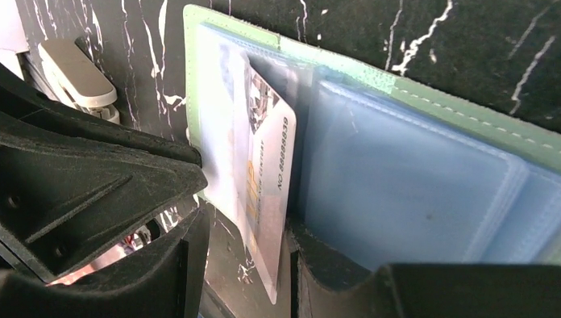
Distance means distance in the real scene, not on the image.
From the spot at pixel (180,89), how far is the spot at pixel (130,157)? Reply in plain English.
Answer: Roughly 6.0 centimetres.
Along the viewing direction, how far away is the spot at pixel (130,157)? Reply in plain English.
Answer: About 14.5 centimetres from the camera.
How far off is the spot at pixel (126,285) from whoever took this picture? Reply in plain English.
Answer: 6.4 centimetres or so.
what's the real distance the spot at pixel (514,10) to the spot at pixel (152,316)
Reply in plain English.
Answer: Best guess: 9.9 centimetres.
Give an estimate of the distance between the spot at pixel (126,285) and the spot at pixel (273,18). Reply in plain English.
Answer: About 10.0 centimetres apart.
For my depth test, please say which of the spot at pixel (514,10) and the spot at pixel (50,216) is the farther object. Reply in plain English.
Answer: That's the spot at pixel (50,216).
